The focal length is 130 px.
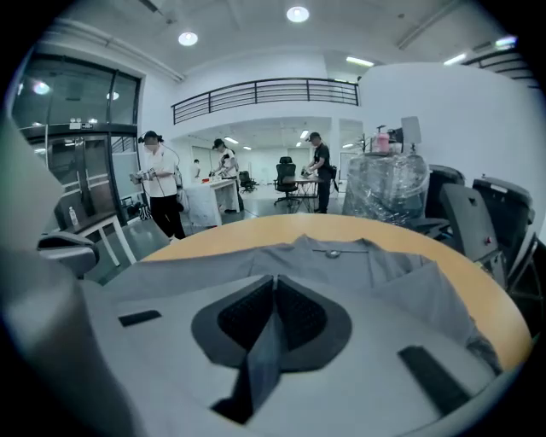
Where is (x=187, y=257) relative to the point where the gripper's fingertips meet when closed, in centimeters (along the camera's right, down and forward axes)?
(-21.7, 5.8, 17.5)

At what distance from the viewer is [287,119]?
3289mm

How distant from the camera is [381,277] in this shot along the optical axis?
0.617 ft

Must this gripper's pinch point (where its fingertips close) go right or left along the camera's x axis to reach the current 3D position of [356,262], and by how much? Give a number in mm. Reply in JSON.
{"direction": "right", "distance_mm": 185}

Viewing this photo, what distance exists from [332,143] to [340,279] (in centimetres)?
390.7

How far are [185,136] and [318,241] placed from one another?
5.700 meters

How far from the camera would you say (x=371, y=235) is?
0.347 m

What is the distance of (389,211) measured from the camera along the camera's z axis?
0.720 metres

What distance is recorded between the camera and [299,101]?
9.328 feet

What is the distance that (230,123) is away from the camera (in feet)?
10.613

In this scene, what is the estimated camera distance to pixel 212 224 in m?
2.013

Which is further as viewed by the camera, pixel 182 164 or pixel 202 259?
pixel 182 164

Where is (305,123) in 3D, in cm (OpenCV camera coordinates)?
(97.2, -286.0, 353.5)

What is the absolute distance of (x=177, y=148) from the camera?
3.786 m

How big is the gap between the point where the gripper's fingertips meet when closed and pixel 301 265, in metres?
0.159

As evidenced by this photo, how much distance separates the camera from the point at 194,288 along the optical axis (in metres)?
0.191

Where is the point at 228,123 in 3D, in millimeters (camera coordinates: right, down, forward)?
(-1384, -2668, 3224)

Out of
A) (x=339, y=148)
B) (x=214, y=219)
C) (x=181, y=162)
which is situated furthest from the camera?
(x=181, y=162)

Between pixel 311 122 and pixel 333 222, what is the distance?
4.248 m

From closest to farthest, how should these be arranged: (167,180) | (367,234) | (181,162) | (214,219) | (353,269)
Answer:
(353,269) < (367,234) < (167,180) < (214,219) < (181,162)

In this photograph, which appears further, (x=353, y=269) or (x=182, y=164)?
(x=182, y=164)

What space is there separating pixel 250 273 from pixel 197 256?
0.525 ft

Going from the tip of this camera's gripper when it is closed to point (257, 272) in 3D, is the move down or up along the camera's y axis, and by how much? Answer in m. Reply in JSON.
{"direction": "down", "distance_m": 0.058}

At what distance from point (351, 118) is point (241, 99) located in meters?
3.272

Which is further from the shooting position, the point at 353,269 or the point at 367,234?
the point at 367,234

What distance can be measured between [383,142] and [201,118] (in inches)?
184.43

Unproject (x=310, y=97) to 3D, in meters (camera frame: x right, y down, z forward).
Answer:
(1.006, -3.337, 2.893)
